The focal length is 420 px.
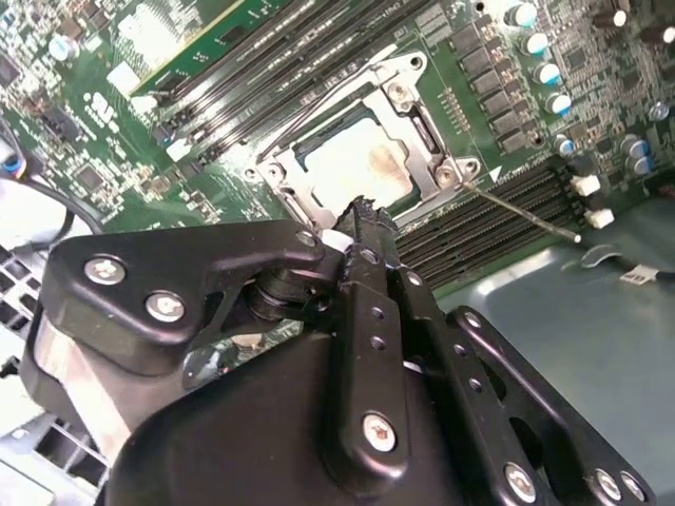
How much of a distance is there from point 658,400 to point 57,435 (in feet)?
0.922

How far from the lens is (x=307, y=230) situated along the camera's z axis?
11.7cm

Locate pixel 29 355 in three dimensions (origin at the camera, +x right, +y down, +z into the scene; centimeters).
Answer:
(-5.5, 1.9, 7.4)

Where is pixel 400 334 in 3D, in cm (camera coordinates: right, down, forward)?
(1.4, 1.8, 8.9)

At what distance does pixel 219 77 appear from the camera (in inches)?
7.34

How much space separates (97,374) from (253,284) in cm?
4.7

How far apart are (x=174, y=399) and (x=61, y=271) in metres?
0.027

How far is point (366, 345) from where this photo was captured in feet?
0.262

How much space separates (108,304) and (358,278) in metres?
0.060

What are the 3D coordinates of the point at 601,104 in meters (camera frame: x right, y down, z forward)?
(0.120, -0.066, 0.187)

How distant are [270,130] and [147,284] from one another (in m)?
0.143

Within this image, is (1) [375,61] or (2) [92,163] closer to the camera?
(1) [375,61]

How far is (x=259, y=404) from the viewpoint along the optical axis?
0.065 metres

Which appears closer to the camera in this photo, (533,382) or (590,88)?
(533,382)

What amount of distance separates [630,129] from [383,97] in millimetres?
116

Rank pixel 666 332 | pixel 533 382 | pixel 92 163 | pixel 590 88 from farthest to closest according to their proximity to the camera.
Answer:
pixel 92 163, pixel 590 88, pixel 666 332, pixel 533 382

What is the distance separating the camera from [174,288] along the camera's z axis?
0.073 meters

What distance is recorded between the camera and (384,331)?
0.087 m

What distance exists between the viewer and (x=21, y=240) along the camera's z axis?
244mm

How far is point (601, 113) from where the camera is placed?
0.619ft

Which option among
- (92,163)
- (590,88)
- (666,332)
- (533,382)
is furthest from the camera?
(92,163)

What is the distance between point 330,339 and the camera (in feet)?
0.282

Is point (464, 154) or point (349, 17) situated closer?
point (349, 17)
